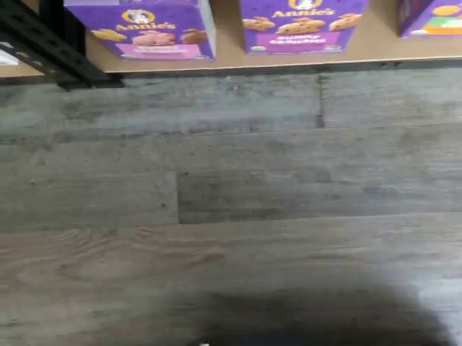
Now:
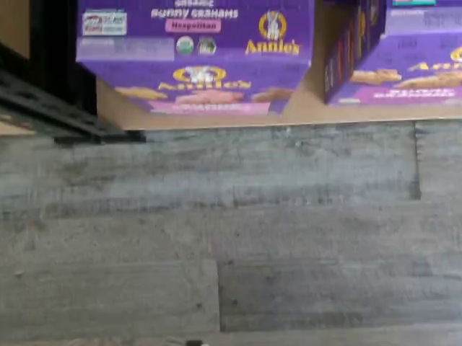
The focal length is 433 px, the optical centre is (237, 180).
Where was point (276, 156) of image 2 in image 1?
[219, 97]
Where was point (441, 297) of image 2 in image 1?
[337, 197]
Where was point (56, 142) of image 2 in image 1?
[59, 86]
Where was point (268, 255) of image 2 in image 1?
[213, 169]
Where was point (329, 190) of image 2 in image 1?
[258, 122]
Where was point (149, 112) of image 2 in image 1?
[121, 58]
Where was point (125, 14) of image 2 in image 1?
out of view
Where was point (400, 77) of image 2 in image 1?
[274, 24]
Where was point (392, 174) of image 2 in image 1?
[303, 109]
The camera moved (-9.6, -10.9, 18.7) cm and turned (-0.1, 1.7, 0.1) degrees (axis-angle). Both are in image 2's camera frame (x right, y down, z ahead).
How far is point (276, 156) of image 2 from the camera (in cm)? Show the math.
In image 1: (219, 97)
Lens distortion: small
With the camera's turn undone = (219, 97) rotated by (0.1, -1.7, -0.1) degrees = (206, 96)
Shift in x = 206 − 276 = -70 px
Pixels from centre = 206 − 237 = -31 px
Depth = (focal length × move right − pixels from centre × move ahead) ÷ shift = (433 × (-9.6) − (-31) × 18.7) ÷ (-70) = (-4156.8 − (-579.7)) ÷ (-70) = -3577.1 ÷ (-70) = 51.1 cm
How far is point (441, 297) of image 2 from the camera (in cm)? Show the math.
In image 1: (337, 197)
Lens distortion: small
With the camera's turn undone = (337, 197) rotated by (0.1, -1.7, -0.1) degrees = (324, 196)
Shift in x = 324 − 441 = -117 px
Pixels from centre = 324 − 237 = 87 px
Depth = (focal length × move right − pixels from centre × move ahead) ÷ shift = (433 × (-9.6) − 87 × 18.7) ÷ (-117) = (-4156.8 − 1626.9) ÷ (-117) = -5783.7 ÷ (-117) = 49.4 cm
